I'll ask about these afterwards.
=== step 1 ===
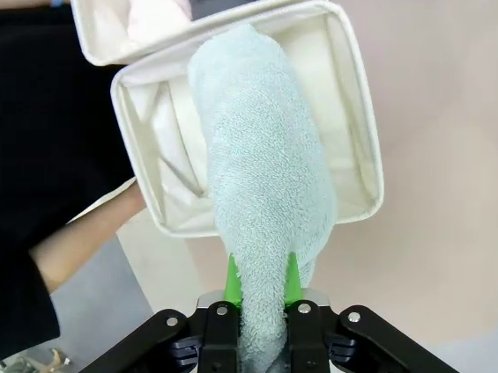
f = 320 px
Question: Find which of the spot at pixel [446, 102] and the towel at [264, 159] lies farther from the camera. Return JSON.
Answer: {"estimate": "spot at pixel [446, 102]"}

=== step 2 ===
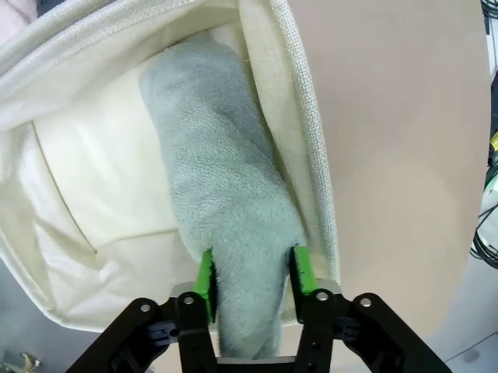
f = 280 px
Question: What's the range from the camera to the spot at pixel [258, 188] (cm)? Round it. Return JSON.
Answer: {"estimate_cm": 15}

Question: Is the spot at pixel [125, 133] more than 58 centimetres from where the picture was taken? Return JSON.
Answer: {"estimate": false}

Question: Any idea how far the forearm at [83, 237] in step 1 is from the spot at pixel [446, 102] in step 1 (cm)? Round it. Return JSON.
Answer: {"estimate_cm": 55}

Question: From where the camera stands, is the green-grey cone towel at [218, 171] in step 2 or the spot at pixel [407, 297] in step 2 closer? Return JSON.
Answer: {"estimate": "green-grey cone towel at [218, 171] in step 2"}

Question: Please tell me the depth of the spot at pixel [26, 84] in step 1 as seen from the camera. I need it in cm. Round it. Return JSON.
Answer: {"estimate_cm": 33}

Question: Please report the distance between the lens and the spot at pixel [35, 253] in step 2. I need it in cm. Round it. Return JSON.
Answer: {"estimate_cm": 23}

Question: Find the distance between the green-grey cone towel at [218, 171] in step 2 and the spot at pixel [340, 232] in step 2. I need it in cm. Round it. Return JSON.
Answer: {"estimate_cm": 21}

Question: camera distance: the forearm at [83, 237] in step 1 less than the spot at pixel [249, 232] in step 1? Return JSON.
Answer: {"estimate": false}

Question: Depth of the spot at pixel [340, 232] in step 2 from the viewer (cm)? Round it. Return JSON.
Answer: {"estimate_cm": 32}

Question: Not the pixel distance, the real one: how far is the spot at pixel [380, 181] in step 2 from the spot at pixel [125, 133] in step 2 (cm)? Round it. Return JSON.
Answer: {"estimate_cm": 27}

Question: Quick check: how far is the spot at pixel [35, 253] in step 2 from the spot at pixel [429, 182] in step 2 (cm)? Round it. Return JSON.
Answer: {"estimate_cm": 46}

